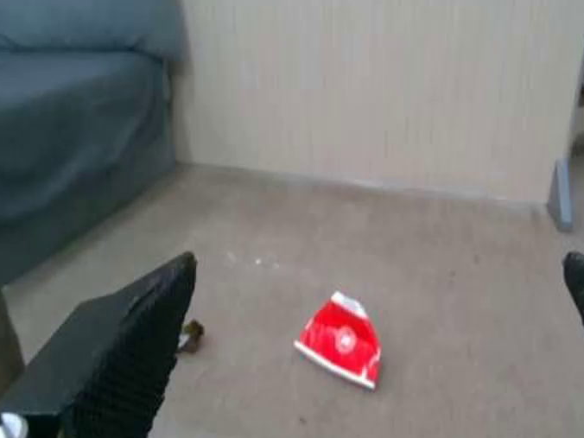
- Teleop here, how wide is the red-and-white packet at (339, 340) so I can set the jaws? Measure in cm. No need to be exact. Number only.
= 14
